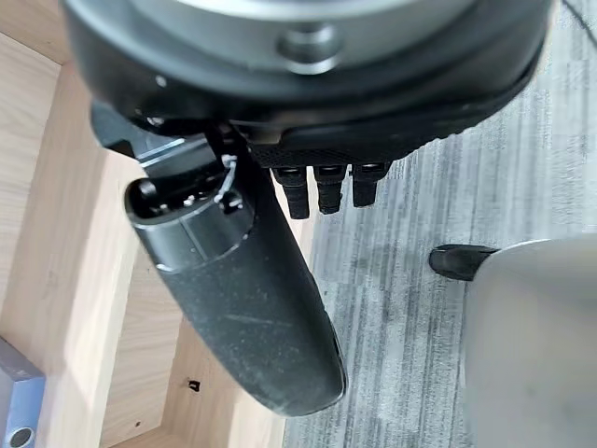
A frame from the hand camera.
Question: Using depth, how far is the surface at 34,418 from the surface at 507,230 (mm)? Tell me briefly.
Answer: Estimated: 785 millimeters.

Question: What's the camera's distance to the surface at 308,122 (mm)? Tell me briefly.
Answer: 62 millimeters or so.

Question: Compare the depth of the surface at 417,430 and the surface at 10,125; which is closer to the camera? Answer in a sentence.
Answer: That would be the surface at 10,125.

Question: Quick check: how far is the surface at 308,122 from the surface at 85,388 (mm)? Tell me briefly.
Answer: Around 391 millimeters, point to point.

Question: I'd like to know the distance between the surface at 10,125 and the surface at 353,131. In mm, please. Answer in a sentence.
Answer: That's roughly 598 millimeters.

Question: is the surface at 507,230 closer than 900 millimeters to the camera
Return a boolean.
Answer: true

Question: Can you tell me which is farther away, the surface at 353,131 or the surface at 85,388? Tell me briefly.
Answer: Farther: the surface at 85,388

Question: How far away does the surface at 34,418 sit from the point where this was shot (mm)? Tell me briefly.
Answer: Close to 346 millimeters.

